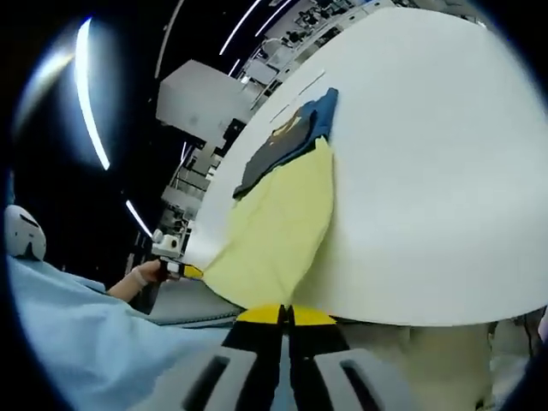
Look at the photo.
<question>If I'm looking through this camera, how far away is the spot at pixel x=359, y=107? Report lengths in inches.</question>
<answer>8.0 in</answer>
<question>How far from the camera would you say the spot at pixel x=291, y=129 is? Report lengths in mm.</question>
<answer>356 mm</answer>
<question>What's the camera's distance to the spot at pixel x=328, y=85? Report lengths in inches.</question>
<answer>13.0 in</answer>
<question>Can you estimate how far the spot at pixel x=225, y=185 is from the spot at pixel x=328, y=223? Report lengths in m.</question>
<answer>0.766 m</answer>
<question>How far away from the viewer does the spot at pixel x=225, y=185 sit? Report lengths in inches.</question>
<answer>33.2 in</answer>
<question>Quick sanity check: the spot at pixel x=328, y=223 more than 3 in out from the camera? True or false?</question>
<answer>true</answer>
